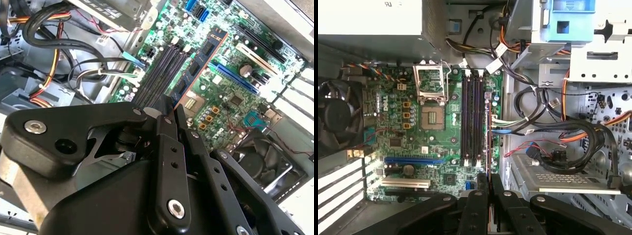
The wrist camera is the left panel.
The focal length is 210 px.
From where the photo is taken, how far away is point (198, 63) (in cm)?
15.0

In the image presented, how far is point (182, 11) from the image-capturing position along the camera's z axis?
0.931 feet

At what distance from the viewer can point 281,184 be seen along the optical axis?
26.4 centimetres

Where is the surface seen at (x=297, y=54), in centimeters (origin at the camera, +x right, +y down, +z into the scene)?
(22.4, -10.1, 32.2)

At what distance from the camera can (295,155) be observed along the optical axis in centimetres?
27.6

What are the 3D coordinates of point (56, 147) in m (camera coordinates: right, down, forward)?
(-0.033, 0.010, 0.068)

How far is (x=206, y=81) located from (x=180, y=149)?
0.262 meters

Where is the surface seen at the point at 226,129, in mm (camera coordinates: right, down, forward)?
(130, 23, 384)

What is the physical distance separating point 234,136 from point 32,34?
34.9 centimetres

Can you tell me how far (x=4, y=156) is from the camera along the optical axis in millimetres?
68

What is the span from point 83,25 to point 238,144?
0.996 ft

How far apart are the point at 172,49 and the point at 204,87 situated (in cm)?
8.2

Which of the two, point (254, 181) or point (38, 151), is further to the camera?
point (254, 181)

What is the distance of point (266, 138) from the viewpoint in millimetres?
298

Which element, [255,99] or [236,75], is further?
[255,99]

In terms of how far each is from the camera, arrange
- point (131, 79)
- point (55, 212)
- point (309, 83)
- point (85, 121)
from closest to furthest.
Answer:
point (55, 212)
point (85, 121)
point (131, 79)
point (309, 83)

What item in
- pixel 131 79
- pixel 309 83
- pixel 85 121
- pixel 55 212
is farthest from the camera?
pixel 309 83

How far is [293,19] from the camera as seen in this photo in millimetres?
156

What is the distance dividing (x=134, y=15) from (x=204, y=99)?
173mm

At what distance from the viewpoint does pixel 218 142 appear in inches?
15.64

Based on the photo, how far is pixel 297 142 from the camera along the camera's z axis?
288mm

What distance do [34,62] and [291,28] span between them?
1.164ft

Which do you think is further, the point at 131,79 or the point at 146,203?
the point at 131,79
